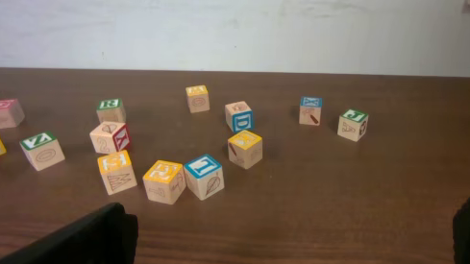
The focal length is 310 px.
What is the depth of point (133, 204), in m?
0.327
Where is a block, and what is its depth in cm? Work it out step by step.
Pixel: (164, 176)
Edge pixels: (143, 177), (185, 186)
Size in pixels = sqrt((185 - 143)^2 + (186 - 177)^2) = 43 px
Actual size: about 4.4 cm
Distance from the camera = focal length * actual size / size in pixels = 310 * 4.4 / 43 = 31.7 cm
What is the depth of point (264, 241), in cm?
29.0
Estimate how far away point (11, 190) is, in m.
0.341
